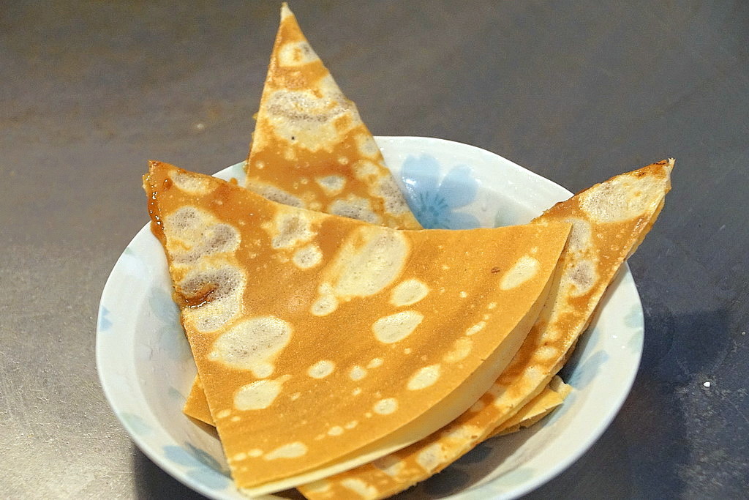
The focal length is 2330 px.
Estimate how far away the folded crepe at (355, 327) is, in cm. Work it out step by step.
Endpoints: (151, 231), (570, 231)
Actual span ≈ 13.1 cm
Span in pixels = 570 - 151 = 419 px
Distance from the camera = focal length · actual span / span in pixels = 2330 · 13.1 / 419 = 72.8 cm
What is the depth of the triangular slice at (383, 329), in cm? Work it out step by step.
Endpoints: (151, 229), (570, 229)
Actual span ≈ 13.1 cm
Span in pixels = 570 - 151 = 419 px
Distance from the camera = focal length · actual span / span in pixels = 2330 · 13.1 / 419 = 72.8 cm
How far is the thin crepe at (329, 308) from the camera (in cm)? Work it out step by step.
Endpoints: (150, 225), (569, 225)
Actual span ≈ 13.1 cm
Span in pixels = 569 - 150 = 419 px
Distance from the camera = focal length · actual span / span in pixels = 2330 · 13.1 / 419 = 72.8 cm
